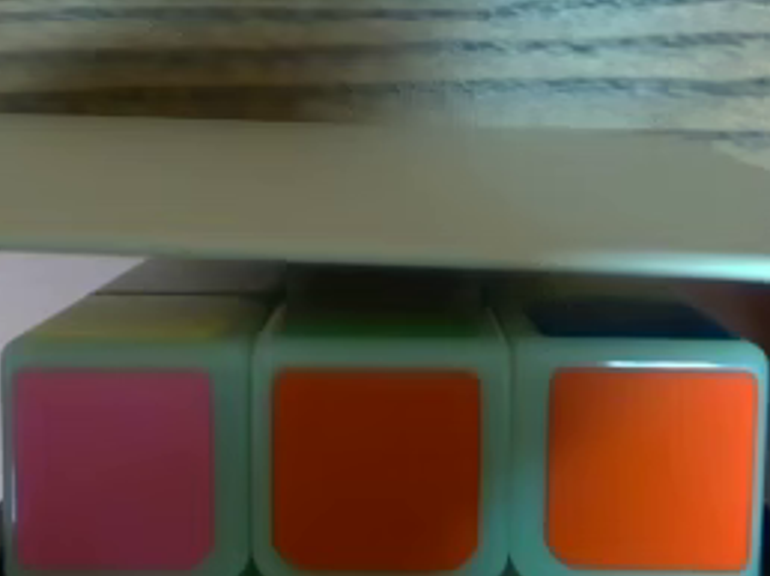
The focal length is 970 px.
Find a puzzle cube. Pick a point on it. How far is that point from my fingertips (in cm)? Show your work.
Where the fingertips would meet: pixel (371, 528), depth ≈ 9.5 cm
Puzzle cube: pixel (126, 374), depth ≈ 6.8 cm
Ahead = object depth - fingertip depth = 6.8 - 9.5 = -2.7 cm
Right of the fingertips ≈ -1.7 cm
Down from the fingertips ≈ -2.1 cm
Distance = √(ahead² + right² + down²) = √((-2.7)² + (-1.7)² + (-2.1)²) = 3.8 cm
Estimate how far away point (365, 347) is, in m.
0.069
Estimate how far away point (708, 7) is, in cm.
15.8
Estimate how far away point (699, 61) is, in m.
0.159
